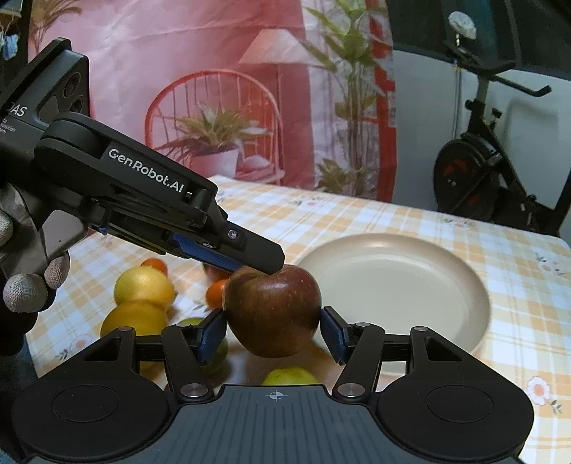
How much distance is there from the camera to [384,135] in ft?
2.904

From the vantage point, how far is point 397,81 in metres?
1.113

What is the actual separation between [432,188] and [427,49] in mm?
898

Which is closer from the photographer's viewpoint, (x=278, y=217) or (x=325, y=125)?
(x=278, y=217)

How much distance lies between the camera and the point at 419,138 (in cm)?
125.0

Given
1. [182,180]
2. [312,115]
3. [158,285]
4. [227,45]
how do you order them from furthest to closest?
[312,115], [227,45], [158,285], [182,180]

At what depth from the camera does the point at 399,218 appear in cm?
39.6

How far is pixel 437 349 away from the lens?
0.238 ft

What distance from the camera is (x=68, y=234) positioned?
0.112 metres

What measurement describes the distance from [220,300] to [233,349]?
0.046 metres

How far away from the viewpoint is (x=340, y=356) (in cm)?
9.6

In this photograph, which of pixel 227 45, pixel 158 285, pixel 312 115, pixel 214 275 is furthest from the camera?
pixel 312 115

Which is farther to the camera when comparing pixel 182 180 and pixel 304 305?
pixel 304 305

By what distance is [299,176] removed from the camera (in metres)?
0.863

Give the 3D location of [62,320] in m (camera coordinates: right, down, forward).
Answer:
(-0.263, 0.088, 0.246)

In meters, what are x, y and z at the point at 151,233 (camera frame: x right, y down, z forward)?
(-0.081, -0.011, 0.164)

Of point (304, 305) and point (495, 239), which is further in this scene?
point (495, 239)

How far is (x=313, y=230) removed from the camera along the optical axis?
383 mm

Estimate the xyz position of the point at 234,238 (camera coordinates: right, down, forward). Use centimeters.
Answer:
(-2.0, -0.6, 13.5)

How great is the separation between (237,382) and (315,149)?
2.617 feet

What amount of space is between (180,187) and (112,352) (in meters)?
0.066

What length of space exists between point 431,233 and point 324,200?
8.27 inches

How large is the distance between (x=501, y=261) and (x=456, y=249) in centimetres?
7.3
